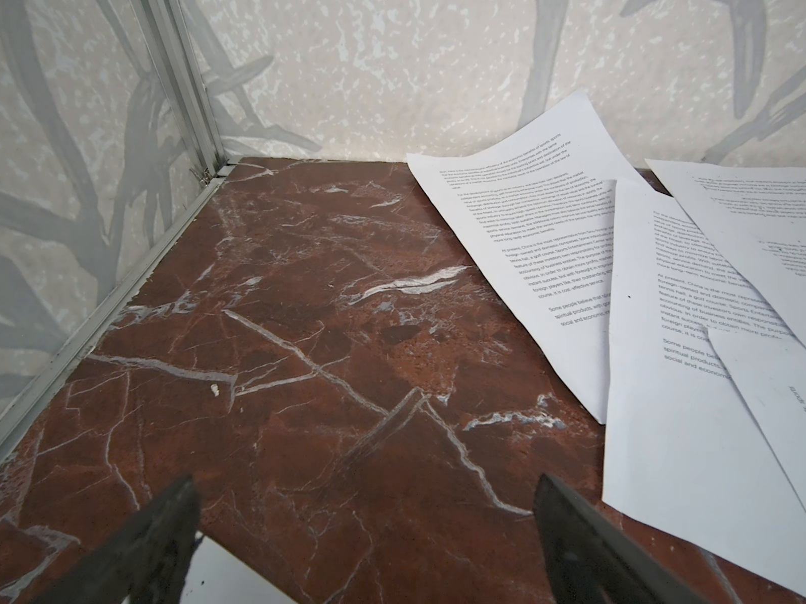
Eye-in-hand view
1. Where would you grab the paper at x=695, y=476, its left or right side, to pull it out toward the nearest side edge of the image?
A) left
B) right
B
2. Reading the photo right to left like a line of Arabic text, do you come to the paper at x=695, y=476 before or after the photo's centre?
A) before
B) after
A
